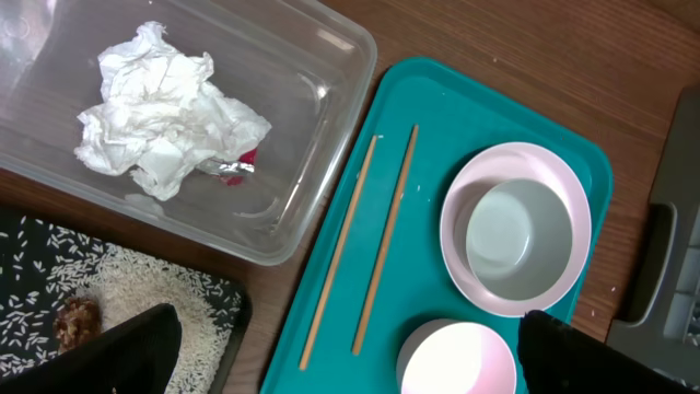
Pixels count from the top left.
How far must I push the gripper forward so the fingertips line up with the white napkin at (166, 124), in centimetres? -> 19.4 cm
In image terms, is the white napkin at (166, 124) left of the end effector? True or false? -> true
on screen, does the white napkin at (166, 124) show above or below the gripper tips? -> above
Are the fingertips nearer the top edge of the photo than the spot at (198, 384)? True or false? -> true
